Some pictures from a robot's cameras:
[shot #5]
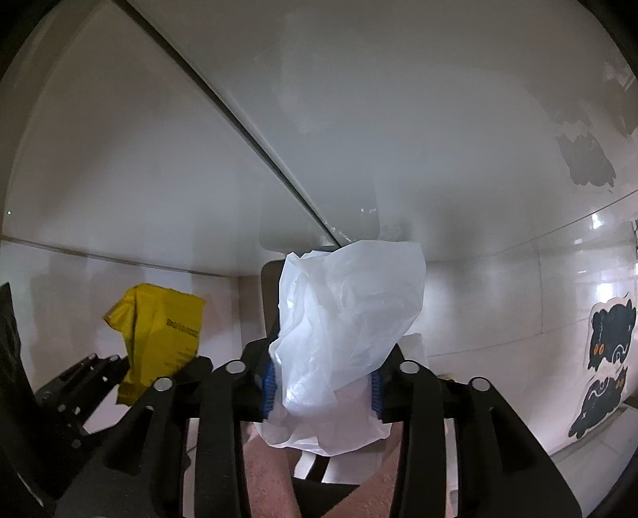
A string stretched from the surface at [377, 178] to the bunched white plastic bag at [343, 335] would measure 11 cm.
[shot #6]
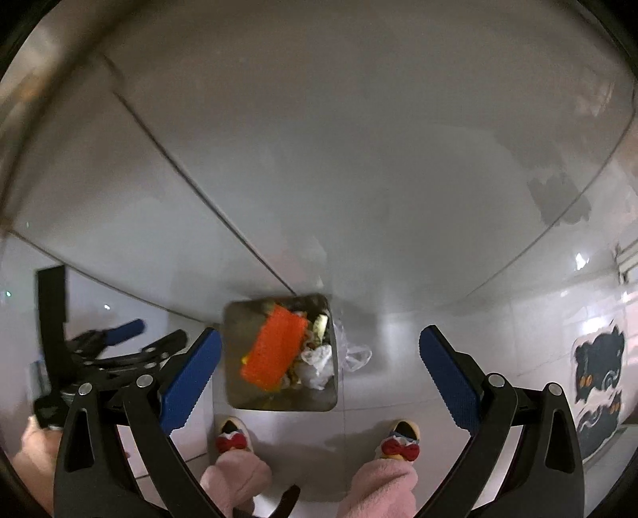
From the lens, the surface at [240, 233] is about 22 cm away.
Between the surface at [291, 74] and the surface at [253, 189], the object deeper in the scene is the surface at [253, 189].
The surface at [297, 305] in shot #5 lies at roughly 9 cm from the camera.
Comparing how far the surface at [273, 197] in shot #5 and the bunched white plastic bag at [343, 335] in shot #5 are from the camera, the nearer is the bunched white plastic bag at [343, 335] in shot #5.
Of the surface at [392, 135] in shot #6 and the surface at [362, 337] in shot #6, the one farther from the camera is the surface at [362, 337] in shot #6.
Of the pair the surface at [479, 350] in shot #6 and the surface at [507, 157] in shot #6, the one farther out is the surface at [479, 350] in shot #6.
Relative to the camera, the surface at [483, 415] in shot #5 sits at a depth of 5 cm.
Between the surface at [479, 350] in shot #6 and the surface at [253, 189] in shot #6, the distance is 77 cm.
